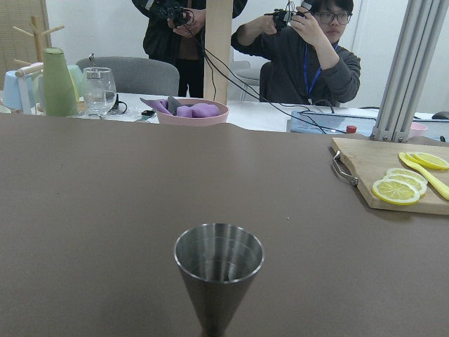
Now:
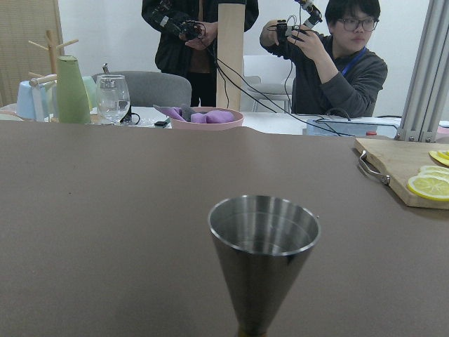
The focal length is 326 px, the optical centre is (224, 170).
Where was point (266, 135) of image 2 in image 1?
[248, 132]
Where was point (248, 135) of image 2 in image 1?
[230, 132]
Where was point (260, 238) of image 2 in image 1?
[219, 257]
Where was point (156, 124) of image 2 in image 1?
[143, 113]
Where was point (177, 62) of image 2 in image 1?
[165, 48]
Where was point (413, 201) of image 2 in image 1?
[376, 204]
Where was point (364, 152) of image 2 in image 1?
[338, 153]
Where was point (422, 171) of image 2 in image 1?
[388, 174]
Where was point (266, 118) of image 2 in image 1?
[252, 108]
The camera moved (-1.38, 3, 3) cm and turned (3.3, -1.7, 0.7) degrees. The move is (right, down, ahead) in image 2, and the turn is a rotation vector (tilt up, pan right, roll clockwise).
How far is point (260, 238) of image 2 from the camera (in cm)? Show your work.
Same point in image 1: (219, 257)
Lens distortion: small
Without the rotation = (219, 257) rotated by (-3.3, 1.7, -0.7) degrees = (230, 277)
Disparity in y = 277 - 238 = 39 px
Pixels from centre = 277 - 170 = 107 px
Depth = (focal length * move down - pixels from centre * move ahead) / disparity = (326 * 3 - 107 * 3) / 39 = (978 - 321) / 39 = 657 / 39 = 16.8 cm
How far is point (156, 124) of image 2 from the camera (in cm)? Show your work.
Same point in image 1: (143, 113)
Lens distortion: small
Without the rotation = (143, 113) rotated by (-3.3, 1.7, -0.7) degrees = (153, 133)
Disparity in y = 133 - 124 = 9 px, too small to triangulate
Depth by eye ≈ 107.8 cm
